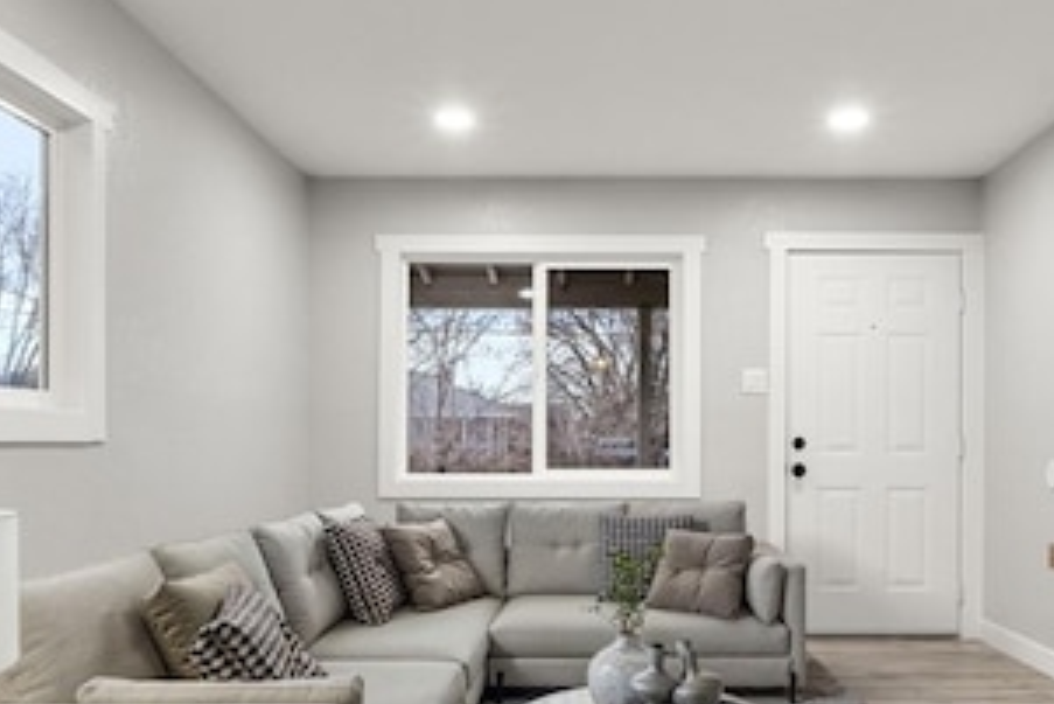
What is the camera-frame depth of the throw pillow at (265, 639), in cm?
237.7
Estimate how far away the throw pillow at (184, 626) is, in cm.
235.2
